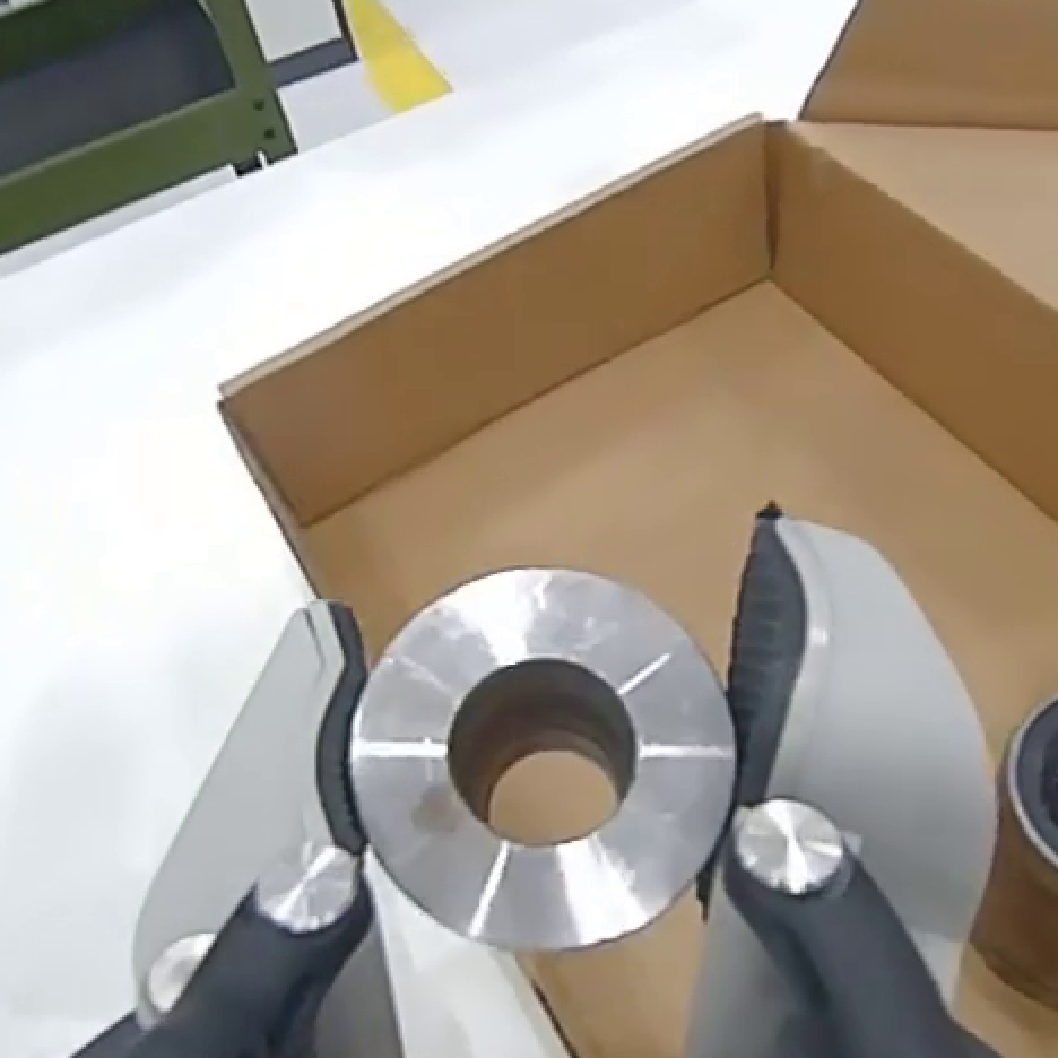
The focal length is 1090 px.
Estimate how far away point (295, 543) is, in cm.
30.2
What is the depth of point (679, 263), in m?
0.39
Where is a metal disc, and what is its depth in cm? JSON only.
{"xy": [618, 656], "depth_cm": 10.9}
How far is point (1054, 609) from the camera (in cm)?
31.4
